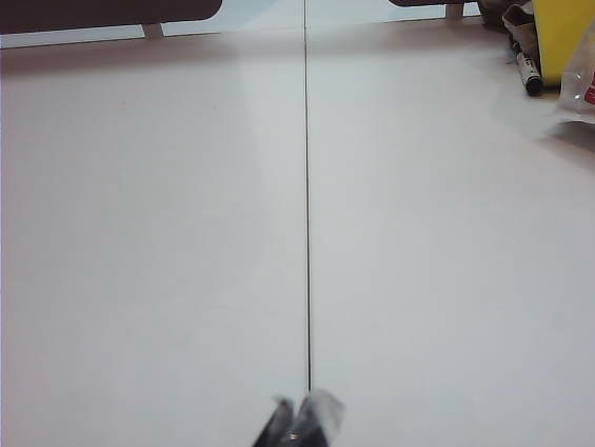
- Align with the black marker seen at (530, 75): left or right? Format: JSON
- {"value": "right"}
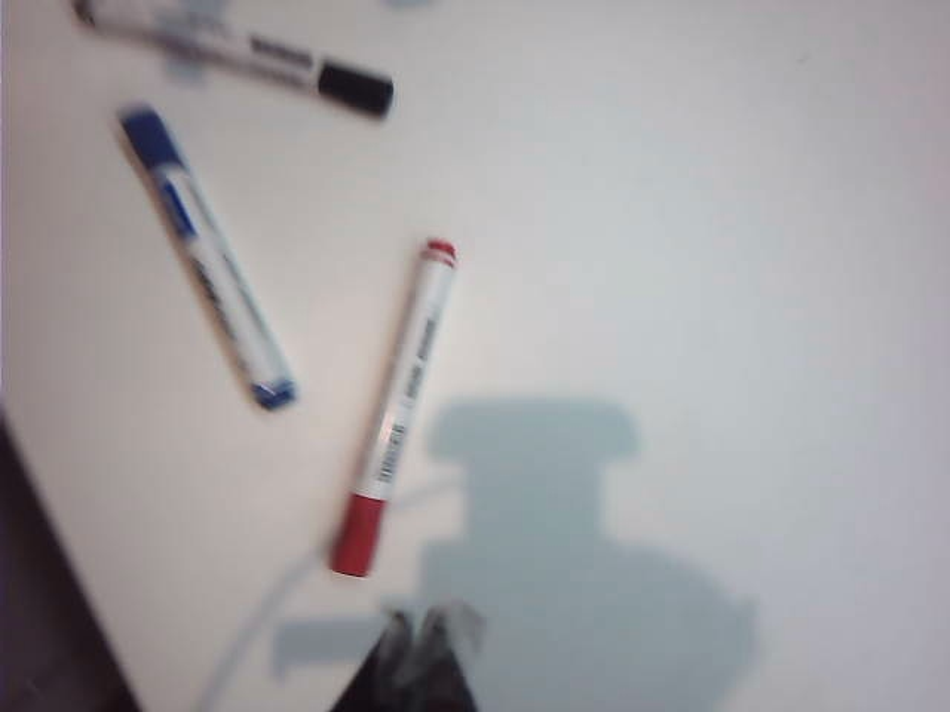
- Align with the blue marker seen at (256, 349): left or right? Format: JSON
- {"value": "left"}
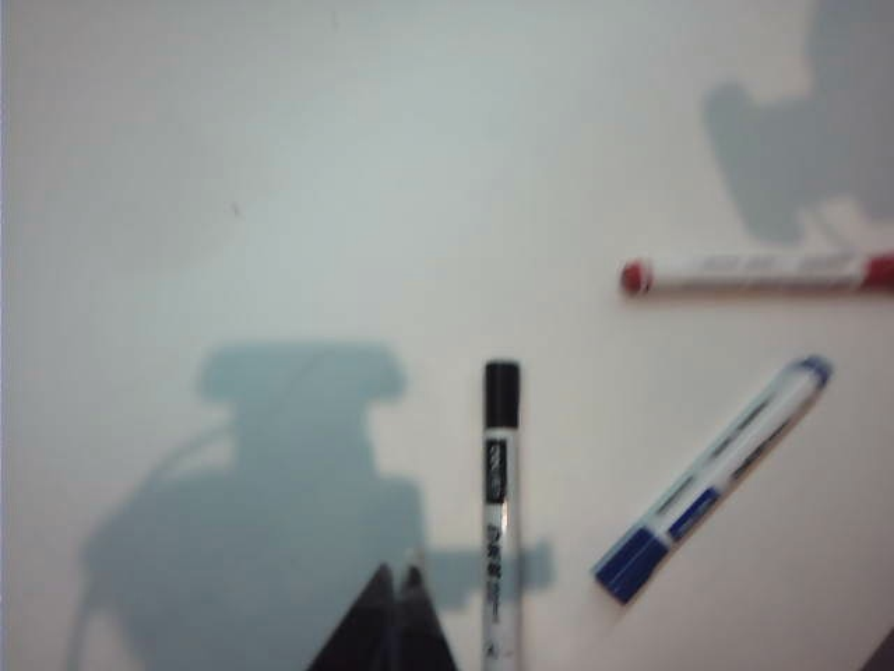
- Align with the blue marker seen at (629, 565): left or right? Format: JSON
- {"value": "right"}
